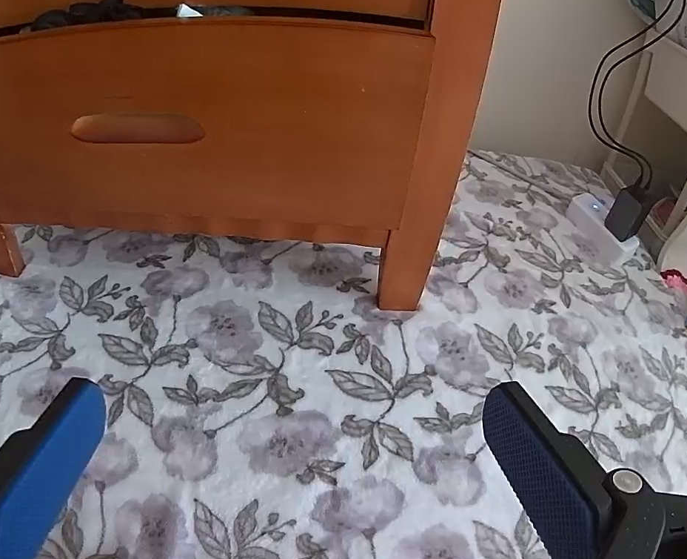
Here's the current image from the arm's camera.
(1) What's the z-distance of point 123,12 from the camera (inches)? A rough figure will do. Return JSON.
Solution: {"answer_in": 9}
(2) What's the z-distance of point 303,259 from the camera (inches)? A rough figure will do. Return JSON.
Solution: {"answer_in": 19}
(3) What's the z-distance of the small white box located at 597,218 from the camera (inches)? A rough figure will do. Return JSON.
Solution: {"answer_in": 22}
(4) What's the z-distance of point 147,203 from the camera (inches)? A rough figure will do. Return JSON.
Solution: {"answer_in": 13}
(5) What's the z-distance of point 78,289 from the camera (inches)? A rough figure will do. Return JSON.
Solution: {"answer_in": 16}
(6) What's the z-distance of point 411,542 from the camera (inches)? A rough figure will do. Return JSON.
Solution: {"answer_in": 11}
